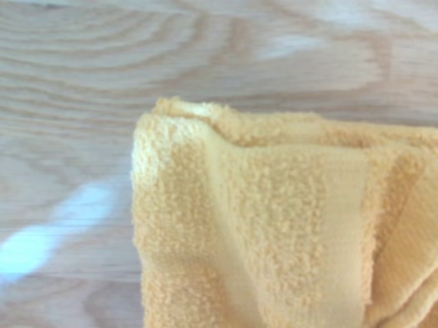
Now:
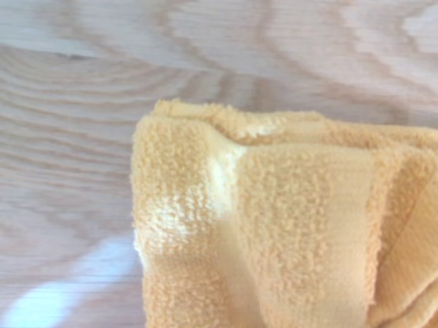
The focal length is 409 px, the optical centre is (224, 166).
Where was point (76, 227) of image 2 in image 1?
[58, 173]
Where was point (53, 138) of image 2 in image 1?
[31, 87]
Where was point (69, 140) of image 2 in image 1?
[47, 88]
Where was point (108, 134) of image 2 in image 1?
[84, 81]
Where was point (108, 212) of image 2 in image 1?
[87, 158]
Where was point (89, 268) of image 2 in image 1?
[71, 212]
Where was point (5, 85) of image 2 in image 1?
out of view
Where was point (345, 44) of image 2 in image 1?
out of view
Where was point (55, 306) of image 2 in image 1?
[40, 249]
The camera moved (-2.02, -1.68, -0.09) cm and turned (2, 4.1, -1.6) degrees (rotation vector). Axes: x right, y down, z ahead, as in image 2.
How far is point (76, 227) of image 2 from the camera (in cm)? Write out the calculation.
Match in image 1: (58, 173)
Lens distortion: small
Without the rotation = (58, 173) rotated by (-2, -4.1, 1.6) degrees = (22, 183)
Parallax in x = 22 - 76 = -54 px
Pixels from centre = 22 - 224 = -202 px
Depth = (focal length * move right - pixels from centre * move ahead) / parallax = (409 * (-2.02) - (-202) * (-0.09)) / (-54) = (-826.18 - 18.18) / (-54) = -844.36 / (-54) = 15.6 cm
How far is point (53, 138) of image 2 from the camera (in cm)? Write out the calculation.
Match in image 1: (31, 87)
Lens distortion: small
Without the rotation = (31, 87) rotated by (-2, -4.1, 1.6) degrees = (-2, 93)
Parallax in x = -2 - 53 = -55 px
Pixels from centre = -2 - 224 = -226 px
Depth = (focal length * move right - pixels from centre * move ahead) / parallax = (409 * (-2.02) - (-226) * (-0.09)) / (-55) = (-826.18 - 20.34) / (-55) = -846.52 / (-55) = 15.4 cm
